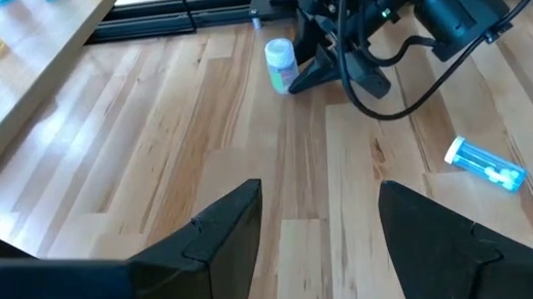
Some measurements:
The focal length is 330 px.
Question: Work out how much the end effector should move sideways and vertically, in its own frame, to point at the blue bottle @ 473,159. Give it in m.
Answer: Go 0.146 m right and 0.063 m down.

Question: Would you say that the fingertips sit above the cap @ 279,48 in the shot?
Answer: No.

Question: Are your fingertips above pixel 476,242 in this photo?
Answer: Yes.

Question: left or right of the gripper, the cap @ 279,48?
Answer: I'd say left.

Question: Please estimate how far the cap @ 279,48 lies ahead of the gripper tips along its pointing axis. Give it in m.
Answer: I'd say 0.280 m.

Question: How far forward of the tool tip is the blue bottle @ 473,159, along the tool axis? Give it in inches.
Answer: That'd be 6.8 in.

